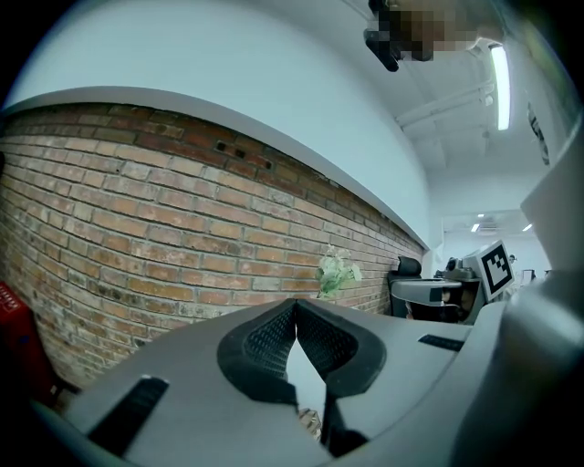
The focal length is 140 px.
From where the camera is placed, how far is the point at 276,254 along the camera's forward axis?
0.527 metres

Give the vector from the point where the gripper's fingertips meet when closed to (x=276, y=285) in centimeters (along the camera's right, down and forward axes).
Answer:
(-7.0, 15.5, 41.2)

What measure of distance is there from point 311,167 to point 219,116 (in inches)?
15.97

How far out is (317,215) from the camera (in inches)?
25.10

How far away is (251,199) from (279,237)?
180mm

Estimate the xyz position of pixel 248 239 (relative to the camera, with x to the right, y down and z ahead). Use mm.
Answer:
(-155, 25, 472)

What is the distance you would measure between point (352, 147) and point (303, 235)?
0.494 meters

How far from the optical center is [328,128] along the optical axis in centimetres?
49.7

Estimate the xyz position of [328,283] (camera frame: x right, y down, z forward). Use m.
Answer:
(0.140, 0.202, 0.520)

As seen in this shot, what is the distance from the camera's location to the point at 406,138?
127.9cm

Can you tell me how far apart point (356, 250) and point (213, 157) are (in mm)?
851

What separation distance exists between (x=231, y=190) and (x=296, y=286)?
0.460 meters

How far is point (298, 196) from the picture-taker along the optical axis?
0.587 meters

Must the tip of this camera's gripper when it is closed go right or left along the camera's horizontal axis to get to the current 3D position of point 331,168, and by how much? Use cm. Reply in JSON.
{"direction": "right", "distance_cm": 15.7}

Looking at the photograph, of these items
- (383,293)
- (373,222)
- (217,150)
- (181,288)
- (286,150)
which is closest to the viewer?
(181,288)

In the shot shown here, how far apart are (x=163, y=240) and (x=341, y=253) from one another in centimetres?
77.0

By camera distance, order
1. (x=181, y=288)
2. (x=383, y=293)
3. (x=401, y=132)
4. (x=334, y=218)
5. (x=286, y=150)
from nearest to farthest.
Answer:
(x=181, y=288), (x=286, y=150), (x=334, y=218), (x=383, y=293), (x=401, y=132)

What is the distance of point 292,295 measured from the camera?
556mm

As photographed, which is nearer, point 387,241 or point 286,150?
point 286,150

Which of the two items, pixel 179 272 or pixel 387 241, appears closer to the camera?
pixel 179 272

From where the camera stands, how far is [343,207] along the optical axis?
2.424ft

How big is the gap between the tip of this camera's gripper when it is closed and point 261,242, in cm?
40.6

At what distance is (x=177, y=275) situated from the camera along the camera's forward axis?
1.140ft

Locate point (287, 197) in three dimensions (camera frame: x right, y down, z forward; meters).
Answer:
(-0.020, -0.145, 0.559)

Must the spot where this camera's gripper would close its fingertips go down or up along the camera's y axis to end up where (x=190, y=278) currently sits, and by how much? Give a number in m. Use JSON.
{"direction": "down", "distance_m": 0.094}

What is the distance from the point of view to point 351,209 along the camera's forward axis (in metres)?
0.779

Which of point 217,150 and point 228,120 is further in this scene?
point 217,150
